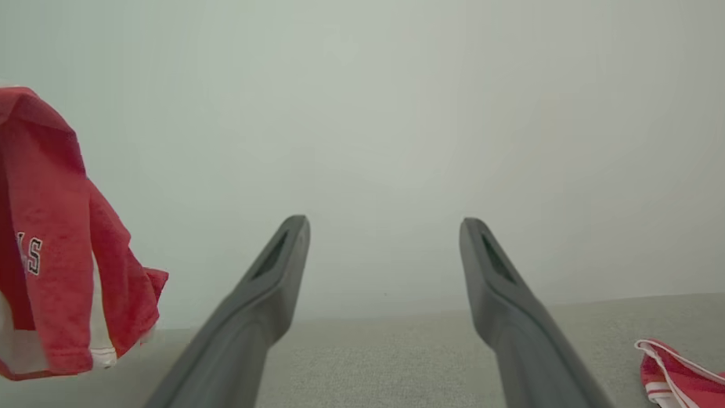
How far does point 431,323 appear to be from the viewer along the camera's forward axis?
1.496ft

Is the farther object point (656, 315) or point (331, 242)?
point (331, 242)

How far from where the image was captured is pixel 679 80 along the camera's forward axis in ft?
1.85

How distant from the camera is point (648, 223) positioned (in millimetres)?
638

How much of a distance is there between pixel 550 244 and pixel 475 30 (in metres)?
0.40

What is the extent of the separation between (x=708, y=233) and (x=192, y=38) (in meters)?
0.98

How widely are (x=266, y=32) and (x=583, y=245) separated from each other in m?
0.68

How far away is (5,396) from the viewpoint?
461 mm

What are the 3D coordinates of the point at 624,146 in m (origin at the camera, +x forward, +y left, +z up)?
(0.609, -0.439, 0.094)

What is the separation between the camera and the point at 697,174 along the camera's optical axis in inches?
23.57

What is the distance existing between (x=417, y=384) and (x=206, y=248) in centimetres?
58.7

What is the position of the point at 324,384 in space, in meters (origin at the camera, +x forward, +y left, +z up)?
(0.381, 0.036, -0.171)

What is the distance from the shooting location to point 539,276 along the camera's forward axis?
0.70 m

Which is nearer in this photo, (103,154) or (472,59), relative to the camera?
(472,59)

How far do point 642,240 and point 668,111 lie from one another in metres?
0.23

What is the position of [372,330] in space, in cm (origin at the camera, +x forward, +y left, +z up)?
(46.6, -1.1, -14.9)

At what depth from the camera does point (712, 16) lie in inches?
20.78

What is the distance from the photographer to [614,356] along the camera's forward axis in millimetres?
343

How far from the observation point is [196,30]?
27.13 inches

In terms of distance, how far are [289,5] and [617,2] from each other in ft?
1.76

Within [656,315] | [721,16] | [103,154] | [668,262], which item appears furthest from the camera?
[103,154]

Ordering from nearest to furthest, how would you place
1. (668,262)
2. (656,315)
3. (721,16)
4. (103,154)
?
(656,315)
(721,16)
(668,262)
(103,154)

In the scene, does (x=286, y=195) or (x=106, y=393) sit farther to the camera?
(x=286, y=195)
